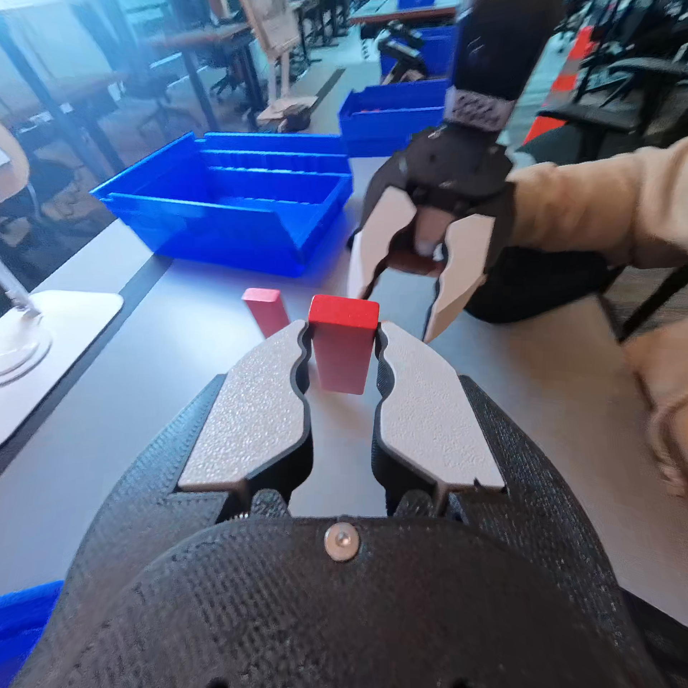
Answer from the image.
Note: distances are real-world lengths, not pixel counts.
The direct distance between the point at (175, 39) and the point at (627, 507) works out to 366.9 cm.
Relative to the camera, the point at (5, 68) is deeper than the point at (635, 569) by 240.0 cm.
In terms of distance to the camera, between the point at (564, 170) and the point at (104, 191) the larger belongs to the point at (104, 191).
The point at (246, 215) lies at roughly 32.1 cm from the camera.
Along the camera's viewing axis, the point at (175, 39) is 231.9 cm out.
The estimated depth of the point at (627, 507) from the camera is 20.5 cm.
The distance of the point at (635, 569) from the point at (564, 170) is about 33.8 cm.
Measured in 3D, the distance from the point at (246, 215) to the point at (104, 191) is 23.6 cm.
